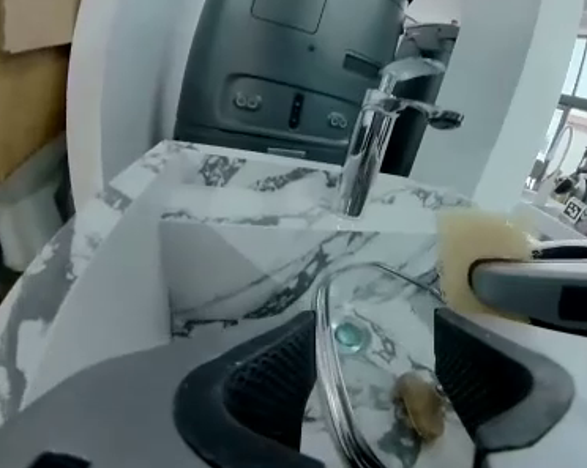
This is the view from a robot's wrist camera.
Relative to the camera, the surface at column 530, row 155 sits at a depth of 36.1 centimetres.
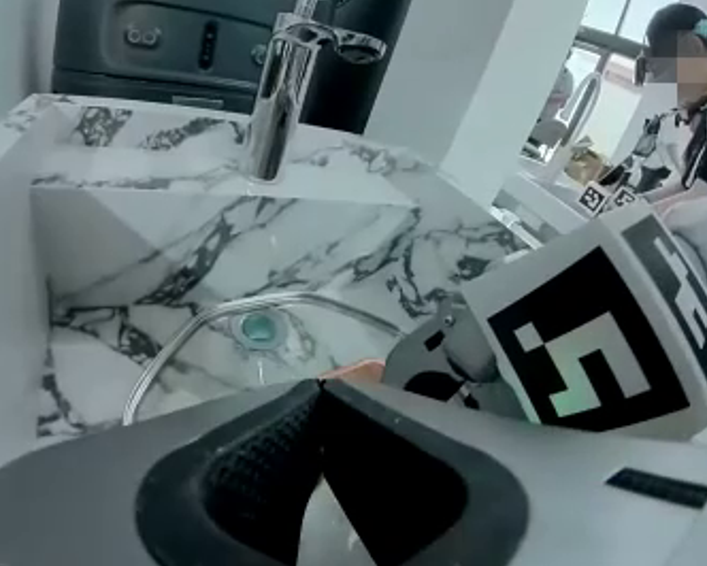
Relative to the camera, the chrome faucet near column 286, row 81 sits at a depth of 22.8 centimetres.
